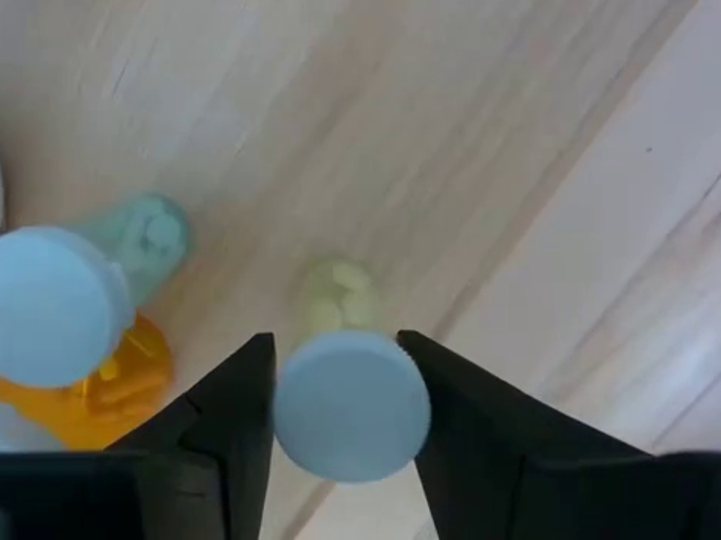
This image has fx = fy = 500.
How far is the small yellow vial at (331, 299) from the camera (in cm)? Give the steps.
Physical size ≈ 2.0 cm
Opposite edges: (302, 299), (376, 299)
Apparent size = 376 - 302 = 74 px
Distance = focal length * physical size / apparent size = 500 * 2.0 / 74 = 13.5 cm
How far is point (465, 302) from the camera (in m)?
0.186
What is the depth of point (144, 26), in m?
0.121
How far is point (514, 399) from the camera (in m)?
0.073
